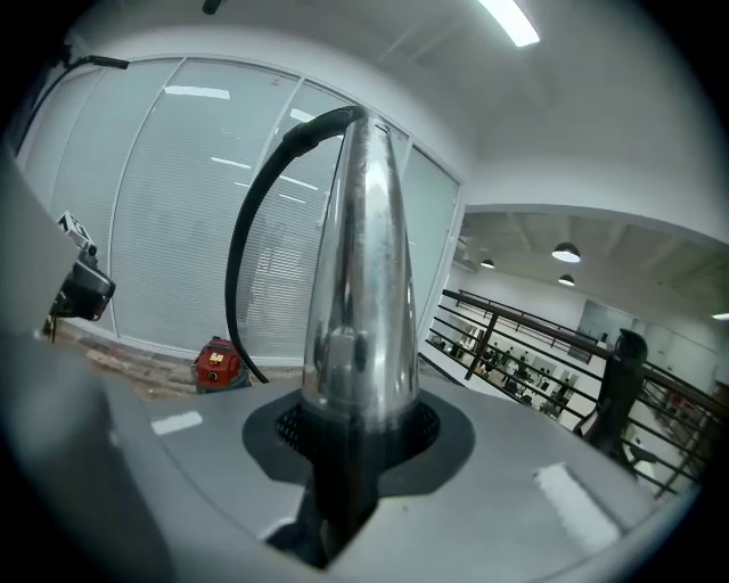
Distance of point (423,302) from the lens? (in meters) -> 2.03 meters
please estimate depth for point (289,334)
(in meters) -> 1.37 meters
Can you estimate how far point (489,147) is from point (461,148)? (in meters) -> 0.48 meters
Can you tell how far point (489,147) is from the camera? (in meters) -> 1.64 meters
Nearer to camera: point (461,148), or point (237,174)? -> point (237,174)
